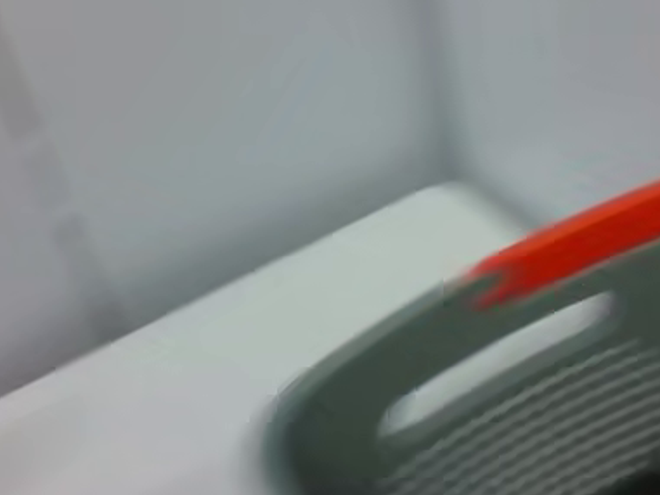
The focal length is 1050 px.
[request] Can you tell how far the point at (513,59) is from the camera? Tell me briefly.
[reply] About 757 millimetres from the camera.
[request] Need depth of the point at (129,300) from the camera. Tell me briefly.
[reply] 832 millimetres or so.
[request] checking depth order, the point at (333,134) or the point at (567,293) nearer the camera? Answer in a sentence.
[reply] The point at (567,293) is closest.
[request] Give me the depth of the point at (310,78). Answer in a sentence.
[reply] The camera is 804 millimetres from the point at (310,78).
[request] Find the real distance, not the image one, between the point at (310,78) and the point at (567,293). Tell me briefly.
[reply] Straight line: 396 millimetres.
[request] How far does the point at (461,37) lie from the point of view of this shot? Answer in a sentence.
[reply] I'd say 806 millimetres.
